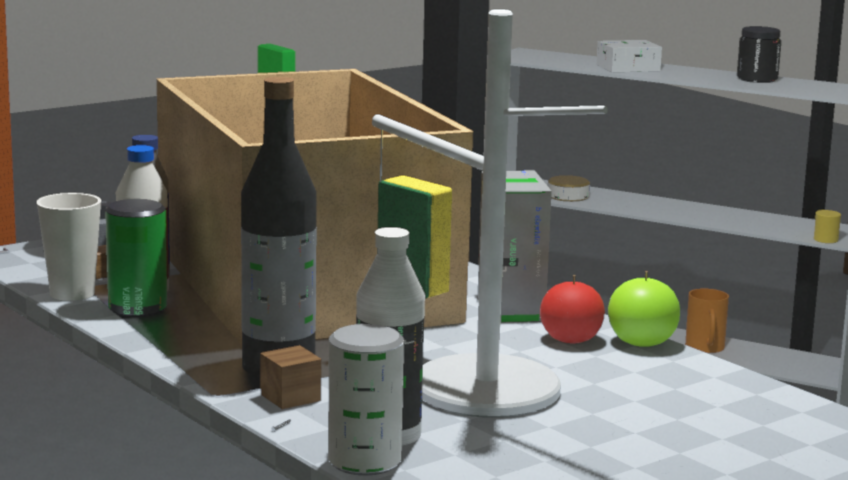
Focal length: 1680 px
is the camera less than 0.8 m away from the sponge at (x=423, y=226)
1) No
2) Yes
1
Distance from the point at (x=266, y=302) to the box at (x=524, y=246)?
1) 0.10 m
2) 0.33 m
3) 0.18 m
2
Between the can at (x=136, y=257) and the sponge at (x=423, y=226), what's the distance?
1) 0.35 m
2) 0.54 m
1
